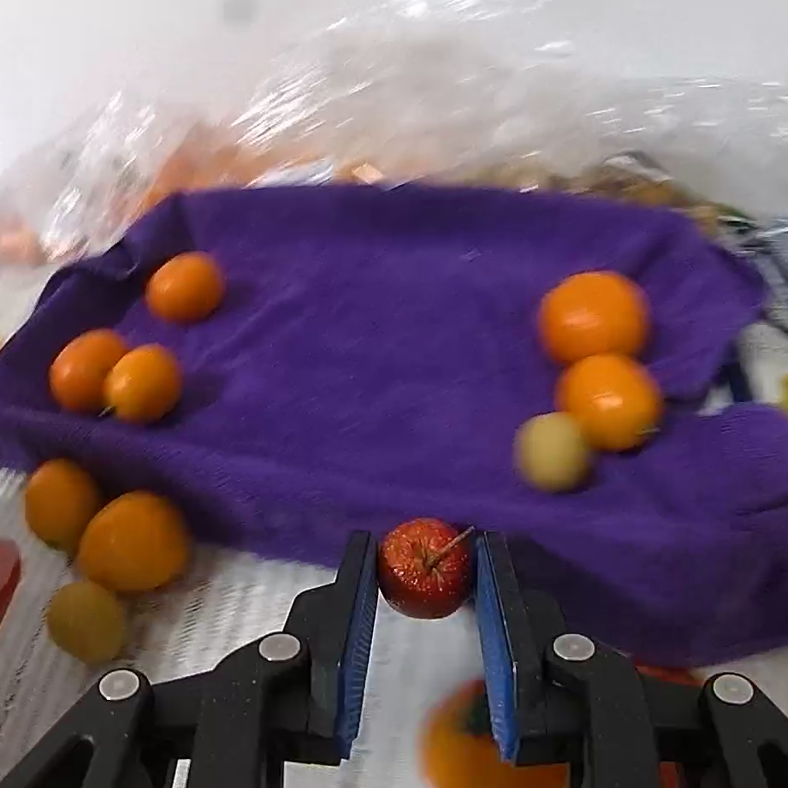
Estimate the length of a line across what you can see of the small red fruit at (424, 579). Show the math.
Actual size ≈ 2.3 cm
Opposite edges: (424, 518), (424, 619)
Apparent size = 619 − 518 = 101 px
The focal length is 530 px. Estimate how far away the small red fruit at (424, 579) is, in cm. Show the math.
Depth = focal length × actual size ÷ apparent size = 530 × 2.3 ÷ 101 = 12.1 cm
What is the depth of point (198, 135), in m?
0.33
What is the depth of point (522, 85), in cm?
27.7
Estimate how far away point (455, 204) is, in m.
0.27
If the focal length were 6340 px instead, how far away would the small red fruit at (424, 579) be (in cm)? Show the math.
Depth = focal length × actual size ÷ apparent size = 6340 × 2.3 ÷ 101 = 144.4 cm
